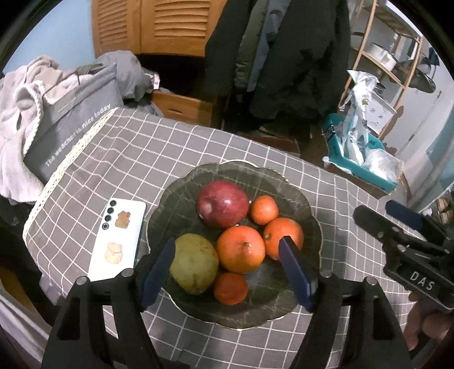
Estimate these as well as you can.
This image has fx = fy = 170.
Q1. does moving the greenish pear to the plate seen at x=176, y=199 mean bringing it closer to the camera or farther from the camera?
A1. farther

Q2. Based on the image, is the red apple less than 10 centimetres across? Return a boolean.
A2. true

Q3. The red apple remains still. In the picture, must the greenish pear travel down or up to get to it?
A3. up

